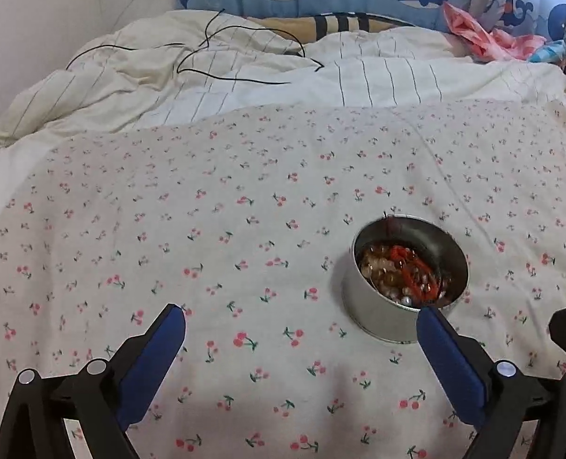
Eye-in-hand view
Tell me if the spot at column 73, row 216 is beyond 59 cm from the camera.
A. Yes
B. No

B

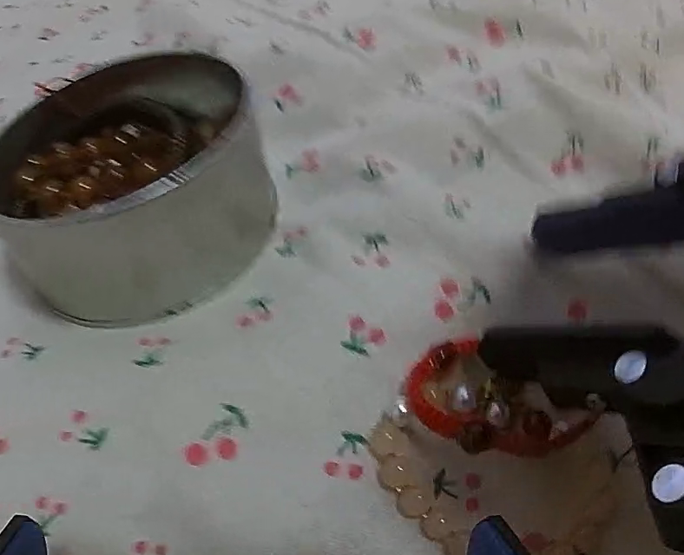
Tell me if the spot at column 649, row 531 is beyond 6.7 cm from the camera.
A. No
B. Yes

B

